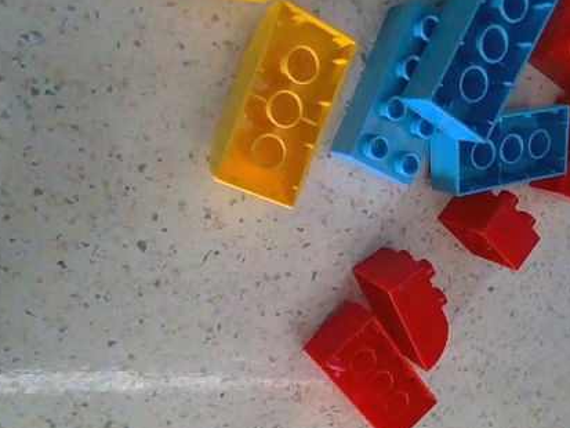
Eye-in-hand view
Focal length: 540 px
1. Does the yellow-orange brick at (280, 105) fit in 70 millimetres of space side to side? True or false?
True.
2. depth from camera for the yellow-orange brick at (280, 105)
Close to 188 millimetres.
